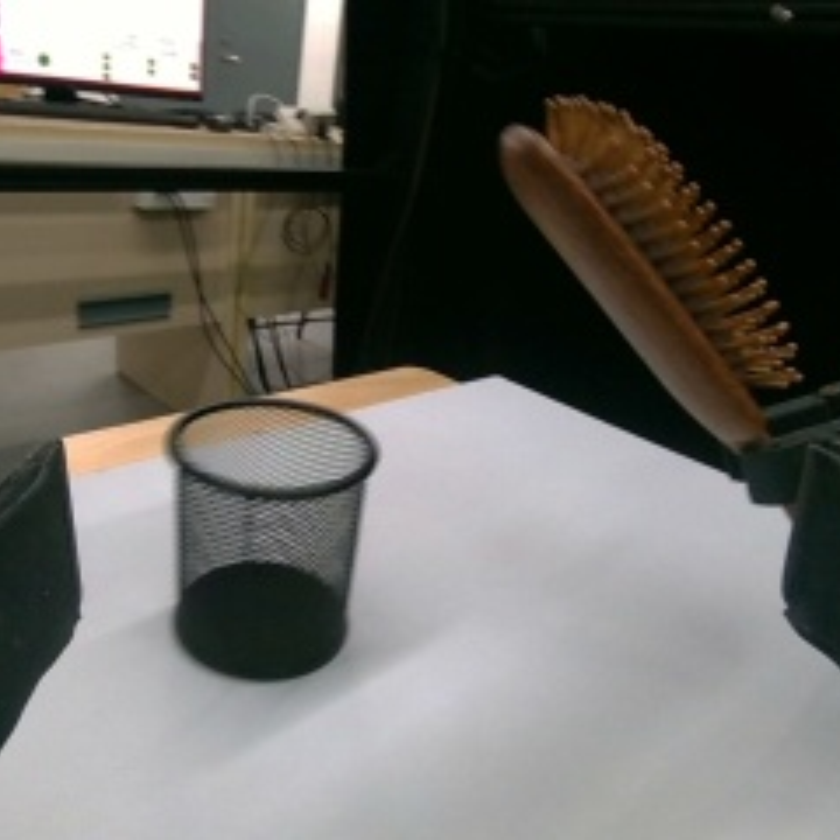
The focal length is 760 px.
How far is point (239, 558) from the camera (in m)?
0.300
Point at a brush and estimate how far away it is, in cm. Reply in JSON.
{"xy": [652, 264], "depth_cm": 25.7}
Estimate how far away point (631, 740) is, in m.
0.318
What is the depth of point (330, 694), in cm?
32.4
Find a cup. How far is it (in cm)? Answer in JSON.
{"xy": [274, 533], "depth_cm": 29.6}
